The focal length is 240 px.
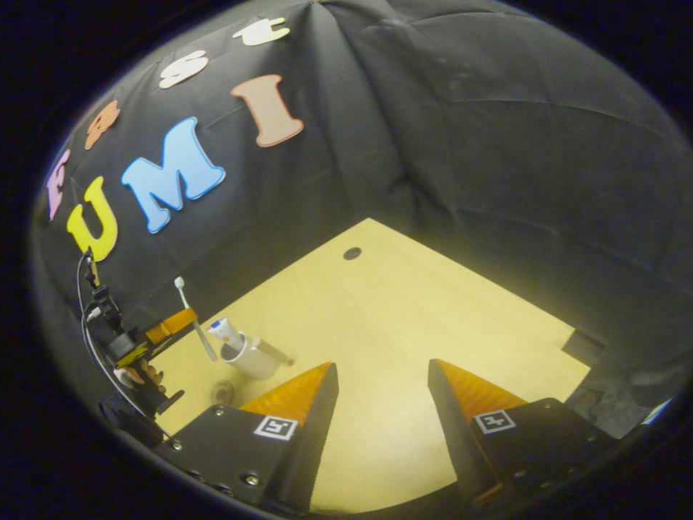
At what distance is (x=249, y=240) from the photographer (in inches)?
28.44

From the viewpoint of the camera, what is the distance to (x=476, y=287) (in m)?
0.394

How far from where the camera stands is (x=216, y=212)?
64.4cm

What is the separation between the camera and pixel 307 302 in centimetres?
54.9

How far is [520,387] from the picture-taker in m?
0.208

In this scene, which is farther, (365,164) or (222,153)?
(365,164)

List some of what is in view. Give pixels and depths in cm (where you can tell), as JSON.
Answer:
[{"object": "white cup", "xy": [250, 356], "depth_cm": 35.2}, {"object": "toothbrush", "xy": [209, 350]}]

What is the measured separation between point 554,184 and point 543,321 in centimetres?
31.6

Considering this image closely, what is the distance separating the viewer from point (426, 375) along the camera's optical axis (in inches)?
11.57

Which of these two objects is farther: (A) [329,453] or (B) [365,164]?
(B) [365,164]

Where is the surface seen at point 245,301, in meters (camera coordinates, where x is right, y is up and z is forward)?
(-0.298, -0.129, 0.645)

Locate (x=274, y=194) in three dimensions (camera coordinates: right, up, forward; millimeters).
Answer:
(-227, 236, 701)

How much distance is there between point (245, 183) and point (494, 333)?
749 millimetres

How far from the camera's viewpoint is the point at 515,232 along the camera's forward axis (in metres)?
0.490

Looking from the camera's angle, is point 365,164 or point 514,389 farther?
point 365,164

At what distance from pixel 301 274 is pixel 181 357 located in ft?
1.561

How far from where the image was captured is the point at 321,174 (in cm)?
73.2

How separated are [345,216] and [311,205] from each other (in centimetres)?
13.0
